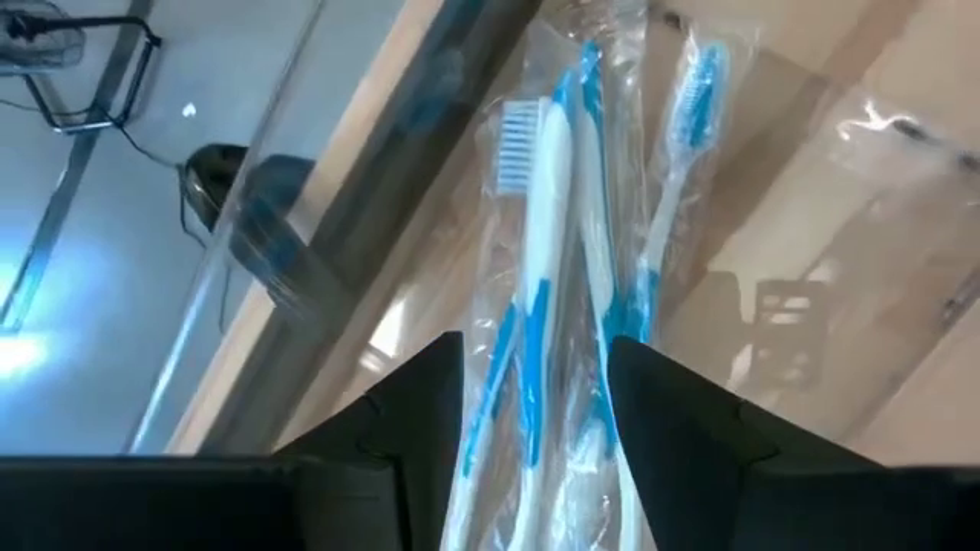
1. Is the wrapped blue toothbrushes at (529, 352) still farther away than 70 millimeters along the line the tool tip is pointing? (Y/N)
N
